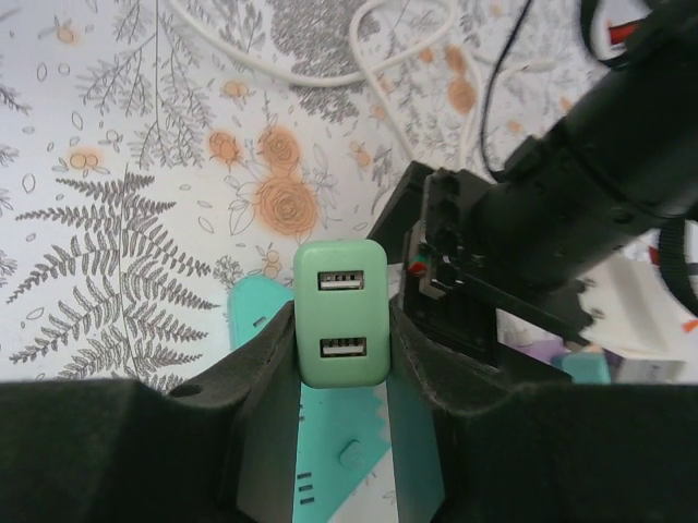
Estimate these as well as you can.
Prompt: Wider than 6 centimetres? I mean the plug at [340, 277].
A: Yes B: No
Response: B

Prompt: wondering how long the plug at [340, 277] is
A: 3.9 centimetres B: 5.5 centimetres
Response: A

